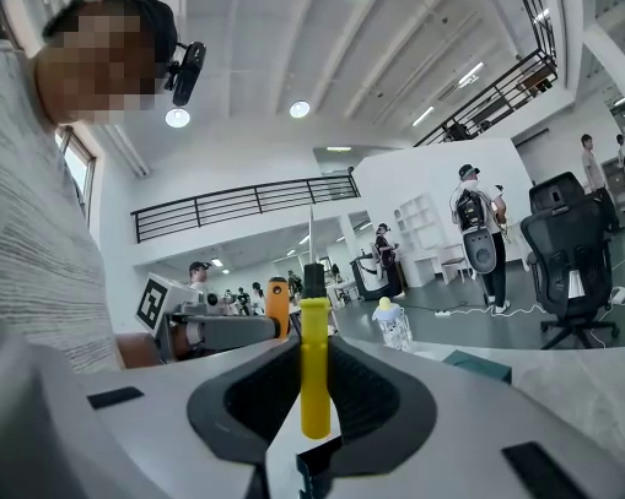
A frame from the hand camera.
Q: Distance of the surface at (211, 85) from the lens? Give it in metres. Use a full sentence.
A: The camera sees the surface at (211, 85) at a depth of 3.20 metres.
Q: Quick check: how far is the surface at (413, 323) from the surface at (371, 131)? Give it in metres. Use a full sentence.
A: As the crow flies, the surface at (413, 323) to the surface at (371, 131) is 6.93 metres.
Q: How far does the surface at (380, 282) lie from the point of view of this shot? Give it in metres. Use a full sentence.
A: The surface at (380, 282) is at a depth of 3.90 metres.
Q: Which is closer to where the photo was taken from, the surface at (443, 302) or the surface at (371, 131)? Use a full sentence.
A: Of the surface at (443, 302) and the surface at (371, 131), nearest the camera position is the surface at (443, 302).
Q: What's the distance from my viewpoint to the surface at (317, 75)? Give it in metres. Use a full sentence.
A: The distance between the lens and the surface at (317, 75) is 4.01 metres.
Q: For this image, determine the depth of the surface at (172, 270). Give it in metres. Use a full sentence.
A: The range from the camera to the surface at (172, 270) is 4.57 metres.
